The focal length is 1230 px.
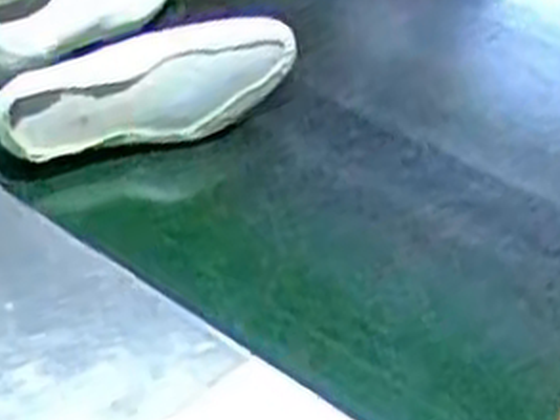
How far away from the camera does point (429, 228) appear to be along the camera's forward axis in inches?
43.41

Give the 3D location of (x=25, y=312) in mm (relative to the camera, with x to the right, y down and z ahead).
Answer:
(-198, 80, 946)

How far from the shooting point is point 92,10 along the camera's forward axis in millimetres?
1306

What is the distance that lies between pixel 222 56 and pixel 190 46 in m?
0.033

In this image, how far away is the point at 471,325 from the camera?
103.4 cm

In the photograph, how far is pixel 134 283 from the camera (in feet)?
3.229

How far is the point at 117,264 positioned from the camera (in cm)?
102.1

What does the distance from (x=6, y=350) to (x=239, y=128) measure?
377 mm

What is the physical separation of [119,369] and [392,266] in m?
0.278

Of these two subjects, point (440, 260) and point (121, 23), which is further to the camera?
point (121, 23)

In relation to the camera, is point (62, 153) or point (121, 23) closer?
point (62, 153)

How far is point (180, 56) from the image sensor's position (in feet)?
3.791

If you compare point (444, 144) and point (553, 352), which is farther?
point (444, 144)

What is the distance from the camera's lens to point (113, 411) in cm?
90.7

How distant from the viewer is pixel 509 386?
3.273 feet

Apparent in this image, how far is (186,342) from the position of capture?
92.2cm

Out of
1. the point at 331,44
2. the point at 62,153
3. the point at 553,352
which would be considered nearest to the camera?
the point at 553,352

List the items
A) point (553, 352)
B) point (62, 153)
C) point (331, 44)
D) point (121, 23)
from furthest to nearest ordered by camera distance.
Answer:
point (331, 44)
point (121, 23)
point (62, 153)
point (553, 352)

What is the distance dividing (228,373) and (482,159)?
14.51 inches

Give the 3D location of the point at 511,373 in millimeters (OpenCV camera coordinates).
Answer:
(184, 131, 1005)

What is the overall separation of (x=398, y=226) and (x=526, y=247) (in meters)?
0.111

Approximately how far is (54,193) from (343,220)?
0.267 metres

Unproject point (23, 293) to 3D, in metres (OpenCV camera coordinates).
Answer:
(-0.206, 0.067, 0.975)
